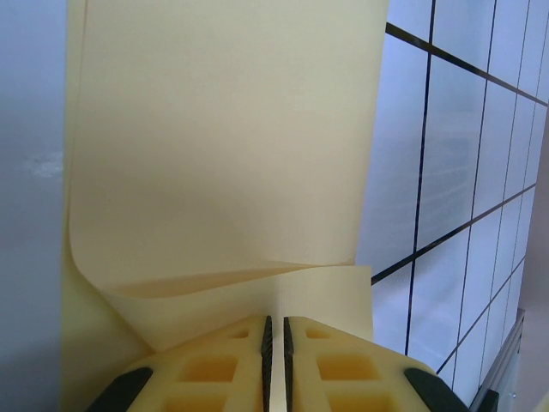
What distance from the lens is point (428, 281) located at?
0.640 ft

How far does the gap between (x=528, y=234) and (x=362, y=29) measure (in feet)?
1.655

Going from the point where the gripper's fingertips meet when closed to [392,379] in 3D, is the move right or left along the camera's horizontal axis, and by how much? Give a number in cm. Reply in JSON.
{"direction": "right", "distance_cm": 2.0}

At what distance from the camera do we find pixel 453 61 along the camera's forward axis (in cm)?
17.7

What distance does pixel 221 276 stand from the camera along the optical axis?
3.32 inches

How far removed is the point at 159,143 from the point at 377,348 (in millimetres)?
62

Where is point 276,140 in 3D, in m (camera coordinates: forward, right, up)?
(0.092, 0.001, 0.018)

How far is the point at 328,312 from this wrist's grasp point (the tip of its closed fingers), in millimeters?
32

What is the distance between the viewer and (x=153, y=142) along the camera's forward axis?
6.8 centimetres

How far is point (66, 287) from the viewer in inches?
2.36

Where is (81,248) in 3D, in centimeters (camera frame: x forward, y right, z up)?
(6.1, -3.5, -0.7)

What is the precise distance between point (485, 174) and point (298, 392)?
0.256 metres

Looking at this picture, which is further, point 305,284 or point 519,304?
point 519,304

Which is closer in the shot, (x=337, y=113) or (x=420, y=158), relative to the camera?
(x=337, y=113)

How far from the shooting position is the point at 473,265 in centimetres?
26.5

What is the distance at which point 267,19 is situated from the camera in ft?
0.276

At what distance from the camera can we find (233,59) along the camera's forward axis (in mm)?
79

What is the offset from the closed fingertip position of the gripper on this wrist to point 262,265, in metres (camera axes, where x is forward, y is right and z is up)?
(0.000, -0.004, 0.018)

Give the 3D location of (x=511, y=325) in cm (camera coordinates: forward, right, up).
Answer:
(45.9, 32.7, -16.1)

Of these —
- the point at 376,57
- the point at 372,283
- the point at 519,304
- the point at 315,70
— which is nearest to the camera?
the point at 315,70

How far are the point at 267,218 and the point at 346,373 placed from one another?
1.67 inches

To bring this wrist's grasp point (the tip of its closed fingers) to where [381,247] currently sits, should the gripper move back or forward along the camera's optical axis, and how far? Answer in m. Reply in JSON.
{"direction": "forward", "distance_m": 0.052}

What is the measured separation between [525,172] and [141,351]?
1.448ft

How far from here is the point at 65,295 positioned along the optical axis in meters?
0.060

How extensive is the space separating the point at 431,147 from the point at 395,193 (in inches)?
1.66

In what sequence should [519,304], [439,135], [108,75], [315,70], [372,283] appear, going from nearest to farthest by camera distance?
[108,75]
[315,70]
[372,283]
[439,135]
[519,304]

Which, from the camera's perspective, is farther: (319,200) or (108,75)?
(319,200)
